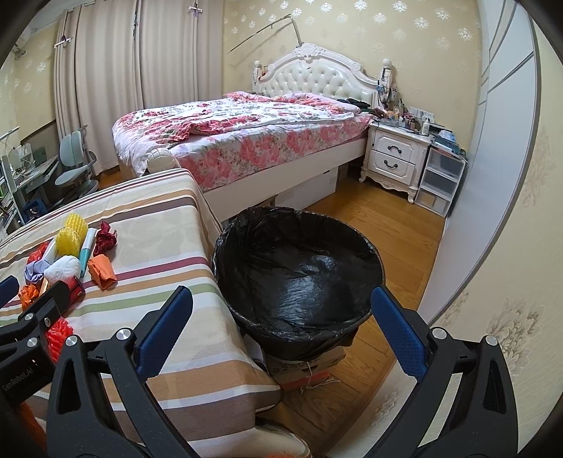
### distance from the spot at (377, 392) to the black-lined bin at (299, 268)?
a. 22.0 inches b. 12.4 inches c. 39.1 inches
a. 22.0 inches

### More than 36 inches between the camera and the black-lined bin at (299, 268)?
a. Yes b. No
b. No

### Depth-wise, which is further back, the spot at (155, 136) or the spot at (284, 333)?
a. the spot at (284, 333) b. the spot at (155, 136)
b. the spot at (155, 136)

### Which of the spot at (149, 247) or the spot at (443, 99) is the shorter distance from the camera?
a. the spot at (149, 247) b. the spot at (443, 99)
a. the spot at (149, 247)

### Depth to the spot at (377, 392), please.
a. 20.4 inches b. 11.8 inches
a. 20.4 inches

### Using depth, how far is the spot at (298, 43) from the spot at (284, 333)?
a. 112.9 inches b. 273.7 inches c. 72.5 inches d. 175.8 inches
a. 112.9 inches

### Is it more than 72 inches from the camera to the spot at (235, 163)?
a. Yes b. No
b. No

